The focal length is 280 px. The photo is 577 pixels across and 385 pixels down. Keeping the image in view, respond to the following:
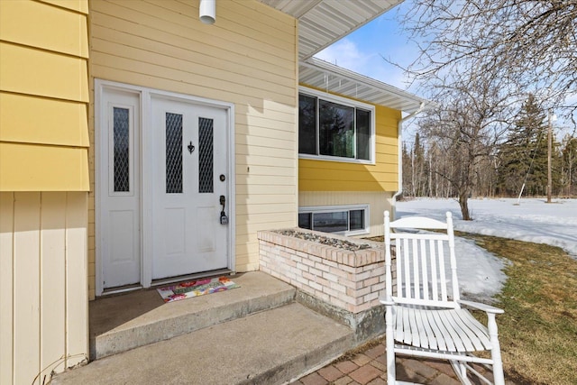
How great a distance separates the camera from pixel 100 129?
263 cm

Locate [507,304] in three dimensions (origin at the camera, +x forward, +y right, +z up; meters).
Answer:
(3.12, 2.46, -1.26)

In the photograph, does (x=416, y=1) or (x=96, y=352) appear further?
(x=416, y=1)

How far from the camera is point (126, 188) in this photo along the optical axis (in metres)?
2.81

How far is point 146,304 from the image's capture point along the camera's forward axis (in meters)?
2.41

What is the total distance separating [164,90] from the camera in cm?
295

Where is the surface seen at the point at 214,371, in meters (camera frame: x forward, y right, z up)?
(1.76, -0.47, -1.13)

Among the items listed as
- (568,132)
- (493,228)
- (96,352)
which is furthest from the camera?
(493,228)

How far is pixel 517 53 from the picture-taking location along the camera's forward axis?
319cm

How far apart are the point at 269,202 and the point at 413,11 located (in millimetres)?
3032

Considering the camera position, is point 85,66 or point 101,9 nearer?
point 85,66

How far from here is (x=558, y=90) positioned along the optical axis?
137 inches

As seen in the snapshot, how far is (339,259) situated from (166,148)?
2.17 metres

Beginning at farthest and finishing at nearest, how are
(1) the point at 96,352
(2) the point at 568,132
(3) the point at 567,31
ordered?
1. (2) the point at 568,132
2. (3) the point at 567,31
3. (1) the point at 96,352

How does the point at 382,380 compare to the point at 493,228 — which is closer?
the point at 382,380

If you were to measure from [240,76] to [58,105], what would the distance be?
7.41 feet

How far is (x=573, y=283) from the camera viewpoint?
3.85 m

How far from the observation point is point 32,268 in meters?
1.61

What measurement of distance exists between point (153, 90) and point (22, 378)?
2.49 m

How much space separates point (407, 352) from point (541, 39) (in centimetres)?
368

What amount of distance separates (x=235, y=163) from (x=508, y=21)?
3.63 metres

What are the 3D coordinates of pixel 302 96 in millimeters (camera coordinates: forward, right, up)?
(5344, 269, 1860)

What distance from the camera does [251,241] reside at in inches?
139
